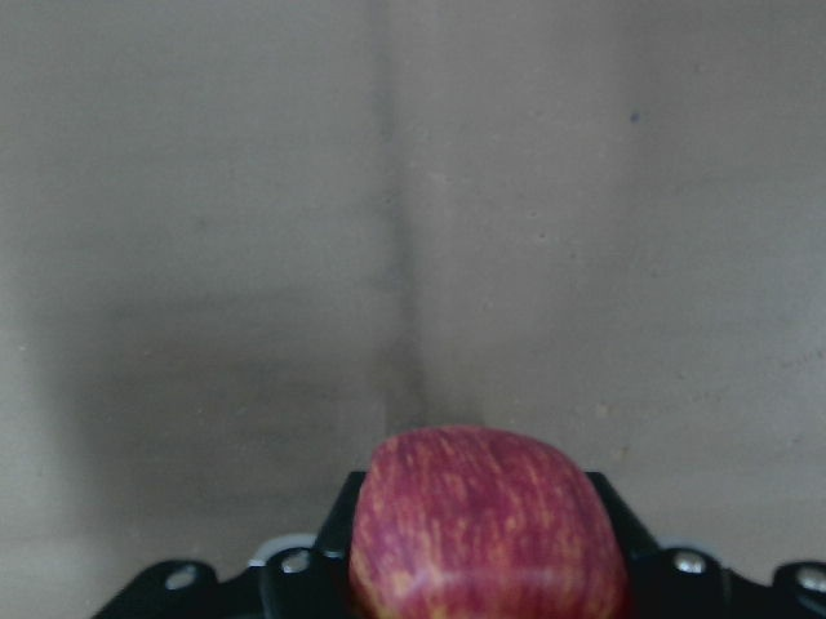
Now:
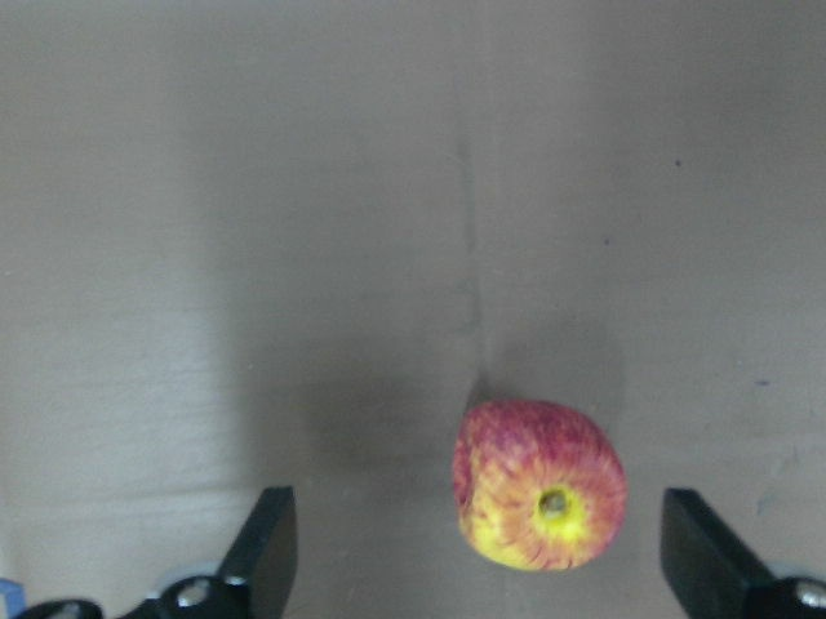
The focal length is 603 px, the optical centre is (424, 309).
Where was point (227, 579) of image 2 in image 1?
on the gripper
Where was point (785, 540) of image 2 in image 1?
out of view
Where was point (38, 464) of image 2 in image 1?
out of view
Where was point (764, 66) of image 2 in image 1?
out of view
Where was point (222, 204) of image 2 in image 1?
out of view
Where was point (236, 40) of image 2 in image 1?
out of view
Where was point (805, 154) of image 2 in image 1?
out of view
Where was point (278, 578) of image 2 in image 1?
on the gripper
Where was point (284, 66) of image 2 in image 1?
out of view
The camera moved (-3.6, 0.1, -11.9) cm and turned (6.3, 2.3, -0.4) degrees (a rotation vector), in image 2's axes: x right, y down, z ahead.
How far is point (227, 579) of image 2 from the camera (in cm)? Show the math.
Same point in image 1: it moves with the camera, so can't triangulate
Depth ≈ 10.6 cm
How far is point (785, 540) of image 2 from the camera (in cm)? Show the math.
Same point in image 1: out of view, so can't triangulate
Depth ≈ 29.8 cm
